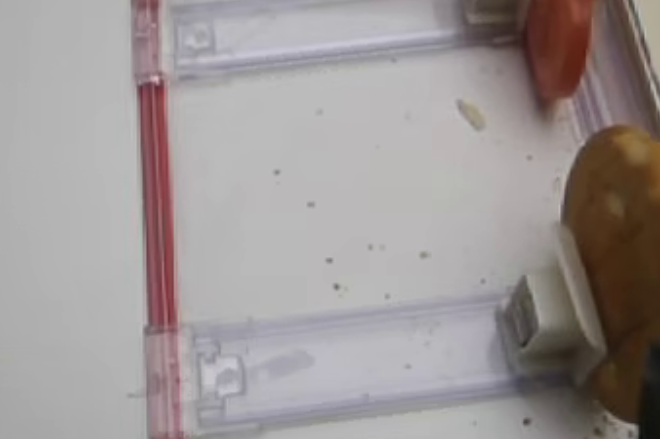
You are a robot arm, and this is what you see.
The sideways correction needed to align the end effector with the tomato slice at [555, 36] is 87 millimeters to the right.
